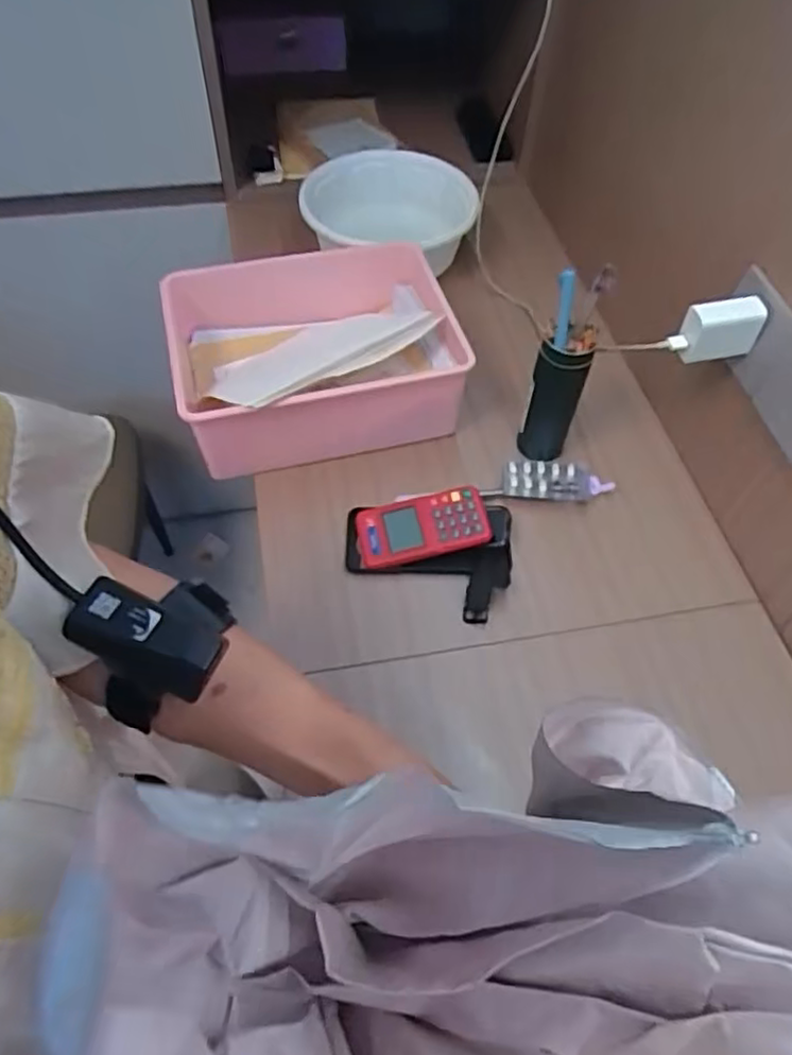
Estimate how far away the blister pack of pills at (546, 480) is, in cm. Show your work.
Edges: (502, 479), (589, 482)
Actual span ≈ 9.5 cm
Span in the image = √((589 − 502)² + (482 − 479)²) = 87 px
Focal length ≈ 690 px
Distance from the camera = focal length × actual span ÷ span in the image = 690 × 9.5 ÷ 87 = 75.3 cm
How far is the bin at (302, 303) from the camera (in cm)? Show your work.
Edges: (173, 395), (472, 350)
Actual span ≈ 33.8 cm
Span in the image = √((472 − 173)² + (395 − 350)²) = 302 px
Distance from the camera = focal length × actual span ÷ span in the image = 690 × 33.8 ÷ 302 = 77.2 cm
